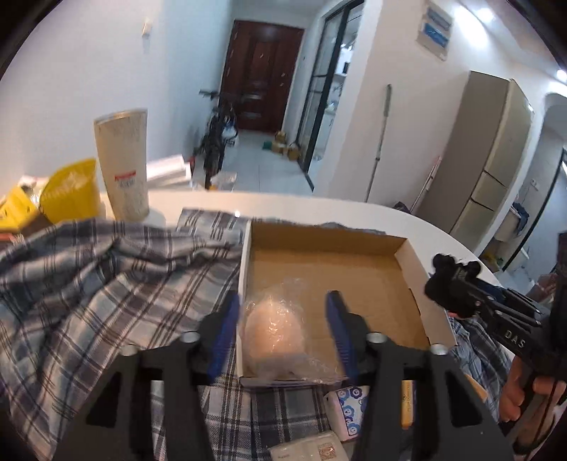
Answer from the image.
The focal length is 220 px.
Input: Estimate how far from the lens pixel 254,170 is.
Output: 234.3 centimeters
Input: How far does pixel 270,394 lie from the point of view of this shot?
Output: 15.6 centimeters
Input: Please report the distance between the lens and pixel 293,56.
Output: 277.9 centimeters
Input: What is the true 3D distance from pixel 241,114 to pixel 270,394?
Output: 407.8 centimeters
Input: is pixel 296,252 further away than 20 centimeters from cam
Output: Yes
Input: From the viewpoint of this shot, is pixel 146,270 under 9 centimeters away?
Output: No
